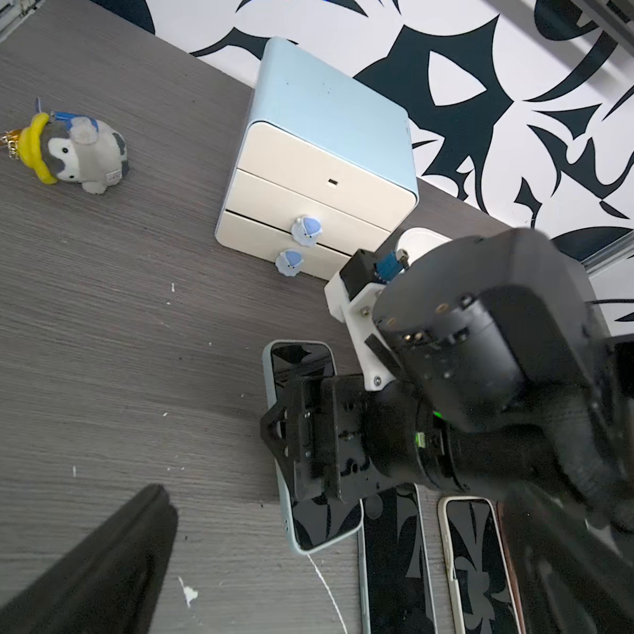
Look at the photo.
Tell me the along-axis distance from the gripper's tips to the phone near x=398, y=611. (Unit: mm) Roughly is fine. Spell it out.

One hundred five millimetres.

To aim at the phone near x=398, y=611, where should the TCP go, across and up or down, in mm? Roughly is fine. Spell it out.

Right sixty millimetres, then down two hundred eighty-three millimetres.

